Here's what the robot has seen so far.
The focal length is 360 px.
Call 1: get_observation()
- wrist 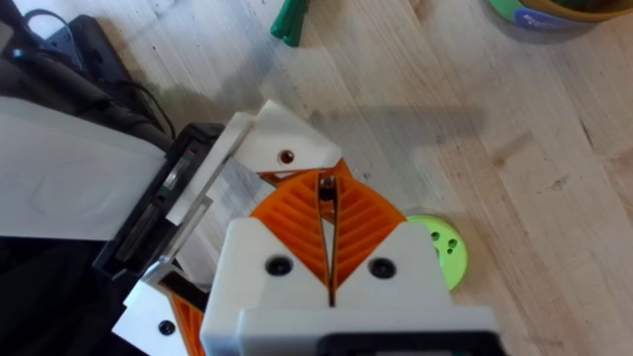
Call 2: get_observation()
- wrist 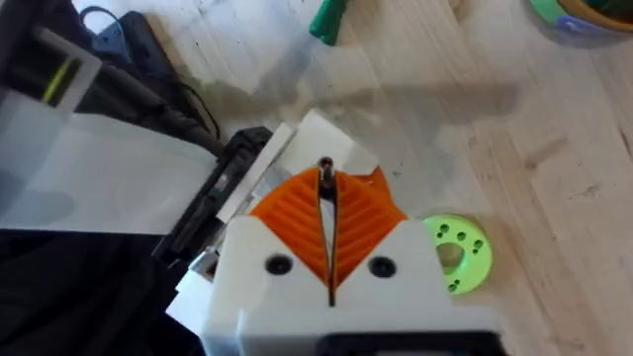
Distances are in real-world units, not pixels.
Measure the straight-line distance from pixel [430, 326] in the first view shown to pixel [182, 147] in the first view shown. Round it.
0.16 metres.

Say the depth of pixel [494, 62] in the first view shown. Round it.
0.35 metres.

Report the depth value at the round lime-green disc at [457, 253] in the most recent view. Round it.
0.39 metres.

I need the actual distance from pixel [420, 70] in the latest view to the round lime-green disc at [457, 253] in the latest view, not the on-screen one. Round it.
0.20 metres.

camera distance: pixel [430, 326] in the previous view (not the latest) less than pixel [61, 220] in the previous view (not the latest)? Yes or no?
Yes.

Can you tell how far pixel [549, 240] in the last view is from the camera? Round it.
0.38 metres.

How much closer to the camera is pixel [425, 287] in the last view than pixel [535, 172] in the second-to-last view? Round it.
0.25 metres.

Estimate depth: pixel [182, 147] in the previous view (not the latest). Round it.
0.20 metres.

